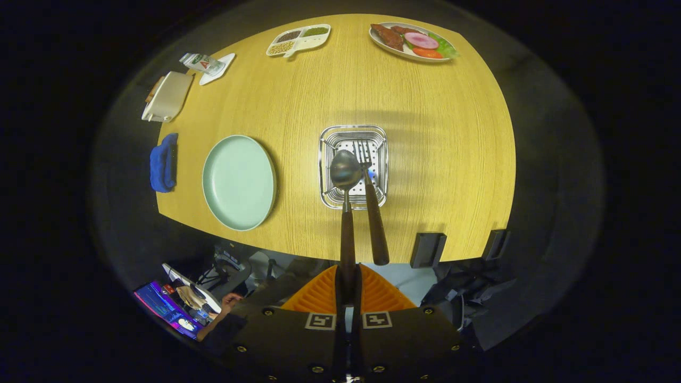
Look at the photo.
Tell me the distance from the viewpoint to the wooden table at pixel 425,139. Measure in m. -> Its depth is about 0.253 m.
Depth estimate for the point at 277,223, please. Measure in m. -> Around 0.322 m.
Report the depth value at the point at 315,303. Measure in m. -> Looks like 0.084 m.
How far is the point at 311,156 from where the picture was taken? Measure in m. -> The depth is 0.289 m.
